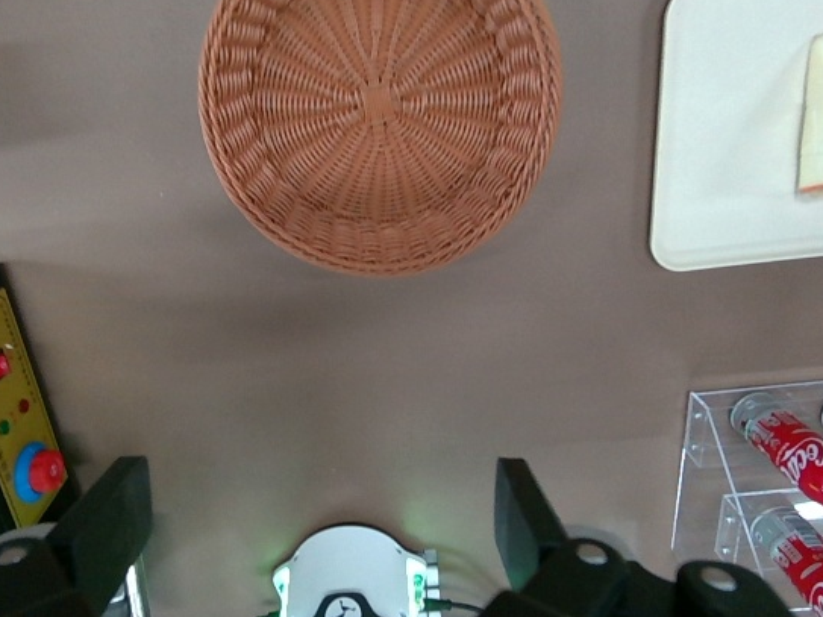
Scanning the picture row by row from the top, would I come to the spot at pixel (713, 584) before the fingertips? no
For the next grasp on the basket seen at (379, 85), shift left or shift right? right
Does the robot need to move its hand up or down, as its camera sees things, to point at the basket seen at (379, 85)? up
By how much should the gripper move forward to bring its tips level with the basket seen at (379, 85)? 377 millimeters
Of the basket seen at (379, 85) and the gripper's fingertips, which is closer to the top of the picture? the basket seen at (379, 85)
